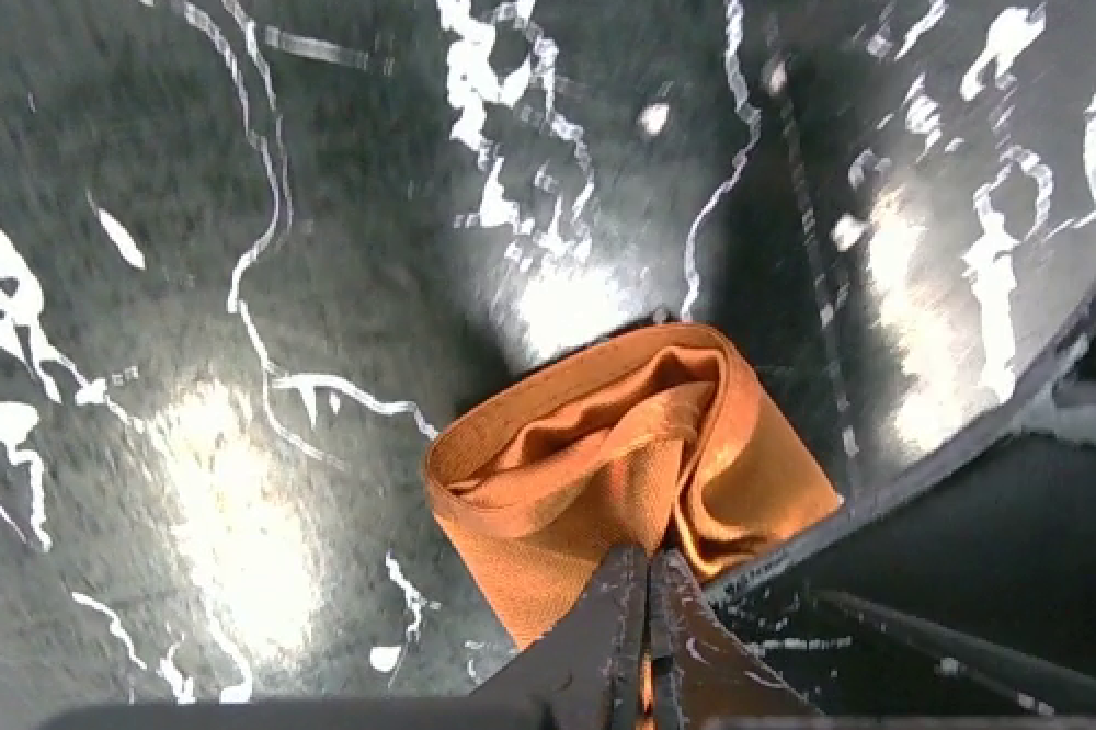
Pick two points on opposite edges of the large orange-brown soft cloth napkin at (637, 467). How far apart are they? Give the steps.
Physical span ≈ 6.5 cm
Endpoints: (468, 562), (765, 397)
Apparent span = √((765 − 468)² + (562 − 397)²) = 340 px
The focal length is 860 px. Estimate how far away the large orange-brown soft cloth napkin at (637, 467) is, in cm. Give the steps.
Depth = focal length × physical span / apparent span = 860 × 6.5 / 340 = 16.4 cm
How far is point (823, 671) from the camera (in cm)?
12.9
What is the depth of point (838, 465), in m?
0.200
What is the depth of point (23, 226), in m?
0.149
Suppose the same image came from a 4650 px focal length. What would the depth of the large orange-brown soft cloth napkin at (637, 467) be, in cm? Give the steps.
Depth = focal length × physical span / apparent span = 4650 × 6.5 / 340 = 88.9 cm
